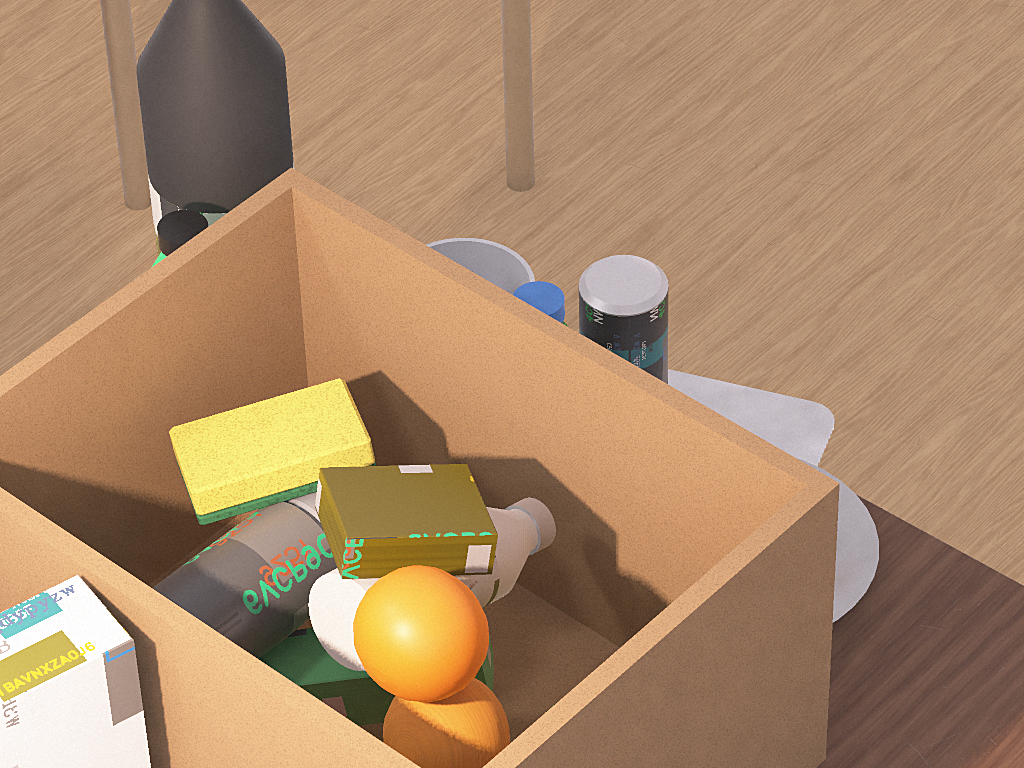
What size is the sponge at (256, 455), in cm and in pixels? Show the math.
True size ~ 10.5 cm
Opposite edges: (182, 477), (363, 424)
Size in pixels = sqrt((363 - 182)**2 + (477 - 424)**2) = 189 px
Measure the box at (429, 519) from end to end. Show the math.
True size ~ 9.2 cm
Opposite edges: (321, 523), (490, 518)
Size in pixels = sqrt((490 - 321)**2 + (523 - 518)**2) = 169 px
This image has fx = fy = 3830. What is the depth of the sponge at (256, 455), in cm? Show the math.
Distance from the camera = focal length * true size / size in pixels = 3830 * 10.5 / 189 = 212.8 cm
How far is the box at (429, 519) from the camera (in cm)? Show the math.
Distance from the camera = focal length * true size / size in pixels = 3830 * 9.2 / 169 = 208.5 cm
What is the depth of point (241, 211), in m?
2.181
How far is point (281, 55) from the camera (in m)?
2.258
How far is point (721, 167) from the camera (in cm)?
381.8
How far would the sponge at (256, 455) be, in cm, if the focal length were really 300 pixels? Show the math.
Distance from the camera = focal length * true size / size in pixels = 300 * 10.5 / 189 = 16.7 cm
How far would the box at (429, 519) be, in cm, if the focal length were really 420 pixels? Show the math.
Distance from the camera = focal length * true size / size in pixels = 420 * 9.2 / 169 = 22.9 cm
